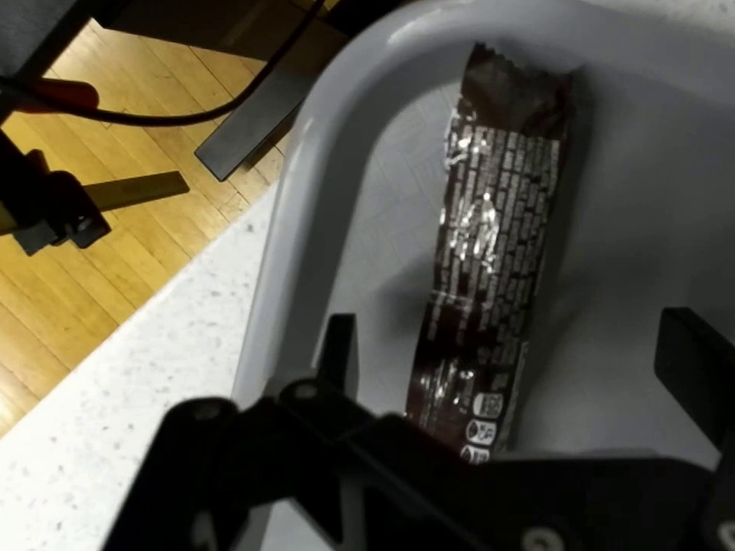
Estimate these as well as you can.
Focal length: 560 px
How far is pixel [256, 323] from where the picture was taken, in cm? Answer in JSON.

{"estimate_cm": 16.9}

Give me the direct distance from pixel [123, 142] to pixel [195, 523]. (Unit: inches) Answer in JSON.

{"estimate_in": 45.1}

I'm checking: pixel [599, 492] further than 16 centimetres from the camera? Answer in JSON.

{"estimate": false}

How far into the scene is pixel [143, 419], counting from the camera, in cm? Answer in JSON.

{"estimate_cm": 21.1}

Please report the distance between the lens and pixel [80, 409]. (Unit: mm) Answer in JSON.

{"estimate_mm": 214}

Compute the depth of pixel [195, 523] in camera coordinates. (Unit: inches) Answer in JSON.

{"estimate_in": 3.2}

